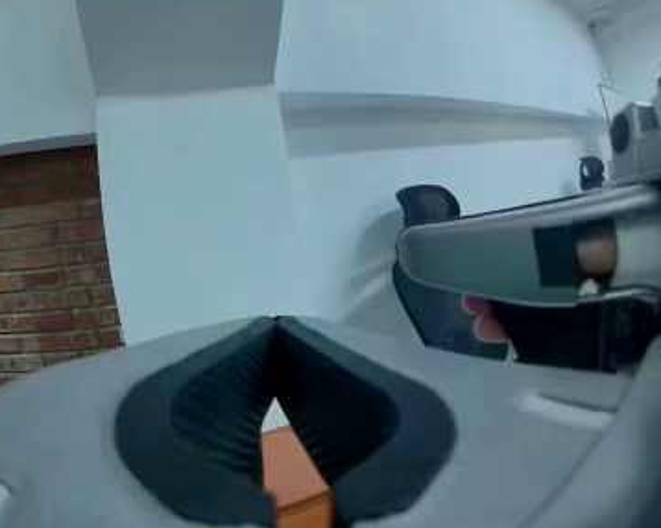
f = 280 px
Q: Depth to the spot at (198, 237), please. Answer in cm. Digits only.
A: 53.9
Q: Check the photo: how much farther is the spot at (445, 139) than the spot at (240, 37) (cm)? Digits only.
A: 68.1
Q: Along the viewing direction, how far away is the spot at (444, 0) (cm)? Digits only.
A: 87.0
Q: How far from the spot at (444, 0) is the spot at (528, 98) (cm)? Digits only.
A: 71.8
